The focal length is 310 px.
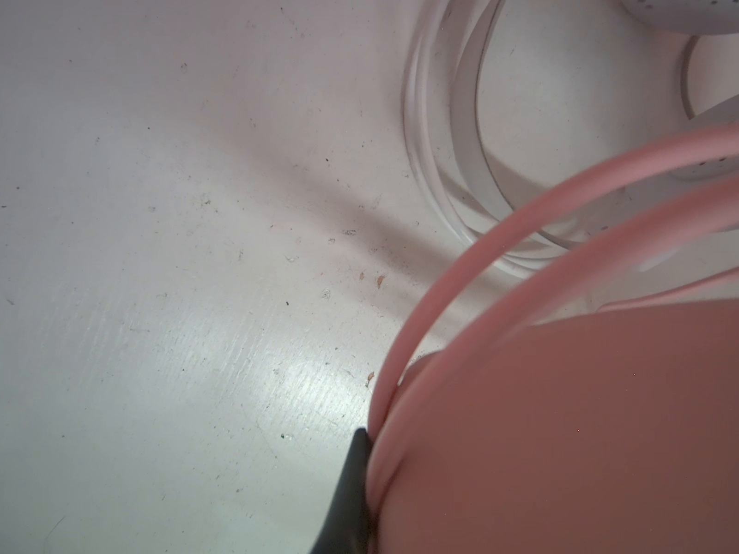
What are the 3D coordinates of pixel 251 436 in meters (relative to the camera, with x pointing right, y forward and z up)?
(-0.076, 0.205, -0.096)

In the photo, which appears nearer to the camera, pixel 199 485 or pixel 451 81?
pixel 451 81

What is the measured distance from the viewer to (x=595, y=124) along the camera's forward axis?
0.675 ft

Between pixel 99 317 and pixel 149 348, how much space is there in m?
0.03

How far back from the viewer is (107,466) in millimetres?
191

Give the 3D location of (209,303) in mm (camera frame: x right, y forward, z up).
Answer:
(-93, 183, -14)

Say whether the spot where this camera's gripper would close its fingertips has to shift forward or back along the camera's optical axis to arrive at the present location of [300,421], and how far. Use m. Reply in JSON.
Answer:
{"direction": "forward", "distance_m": 0.114}

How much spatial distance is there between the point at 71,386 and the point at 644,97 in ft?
1.31

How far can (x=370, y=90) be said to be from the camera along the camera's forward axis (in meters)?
0.17

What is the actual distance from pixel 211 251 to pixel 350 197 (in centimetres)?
8.4

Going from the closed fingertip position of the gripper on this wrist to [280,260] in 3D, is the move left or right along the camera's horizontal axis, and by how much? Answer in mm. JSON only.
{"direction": "left", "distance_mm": 54}

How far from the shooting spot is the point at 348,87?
173 millimetres

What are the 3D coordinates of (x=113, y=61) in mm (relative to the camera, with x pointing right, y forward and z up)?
(-124, 151, 98)

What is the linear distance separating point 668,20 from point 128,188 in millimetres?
328

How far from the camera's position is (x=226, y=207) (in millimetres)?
174

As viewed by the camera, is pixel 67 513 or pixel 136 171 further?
pixel 67 513

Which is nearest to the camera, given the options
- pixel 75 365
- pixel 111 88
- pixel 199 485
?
pixel 111 88

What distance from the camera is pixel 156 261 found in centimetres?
17.3

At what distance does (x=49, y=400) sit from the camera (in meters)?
0.18

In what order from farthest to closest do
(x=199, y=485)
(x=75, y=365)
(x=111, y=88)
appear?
1. (x=199, y=485)
2. (x=75, y=365)
3. (x=111, y=88)

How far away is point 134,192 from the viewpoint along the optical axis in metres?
0.16

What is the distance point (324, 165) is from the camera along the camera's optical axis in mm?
179

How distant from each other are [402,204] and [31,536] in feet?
0.95

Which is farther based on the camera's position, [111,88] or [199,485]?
[199,485]

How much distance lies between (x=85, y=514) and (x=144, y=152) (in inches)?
8.13

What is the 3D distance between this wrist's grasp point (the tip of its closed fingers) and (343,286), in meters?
0.11

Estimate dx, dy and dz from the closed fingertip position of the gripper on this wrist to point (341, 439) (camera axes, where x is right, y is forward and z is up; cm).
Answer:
(-2.0, 12.3, -5.6)
